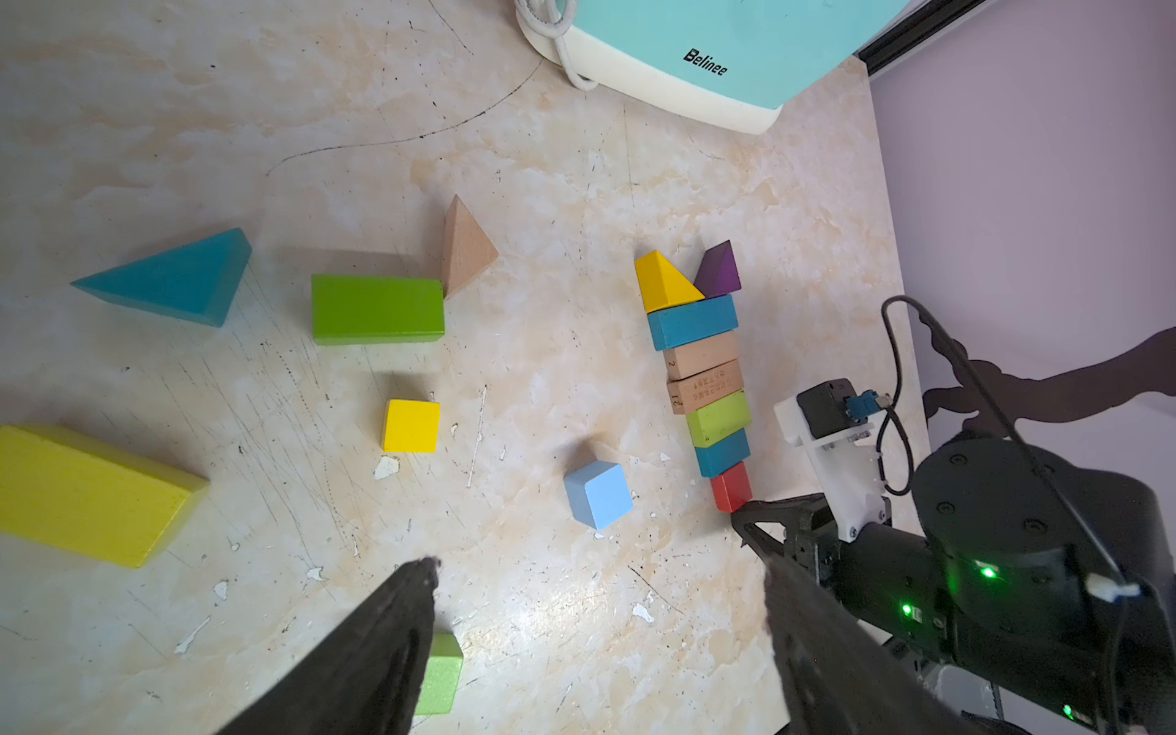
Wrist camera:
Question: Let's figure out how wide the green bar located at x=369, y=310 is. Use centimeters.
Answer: The breadth of the green bar located at x=369, y=310 is about 3.2 cm.

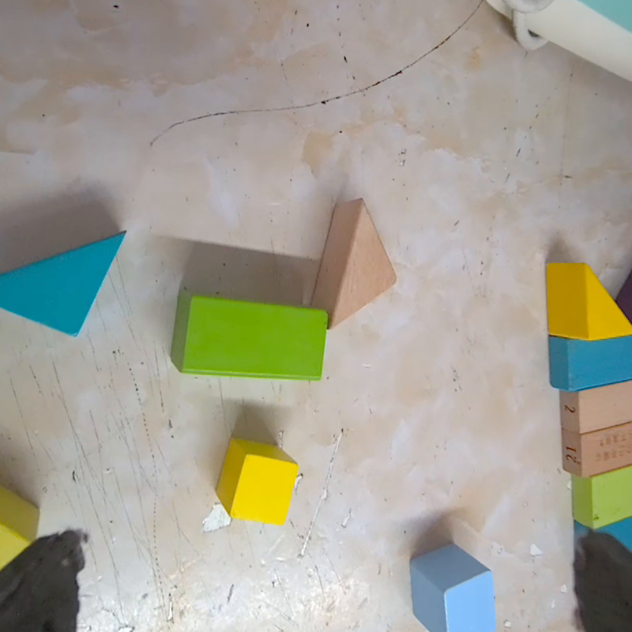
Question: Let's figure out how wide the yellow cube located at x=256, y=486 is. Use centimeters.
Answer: The breadth of the yellow cube located at x=256, y=486 is about 3.2 cm.

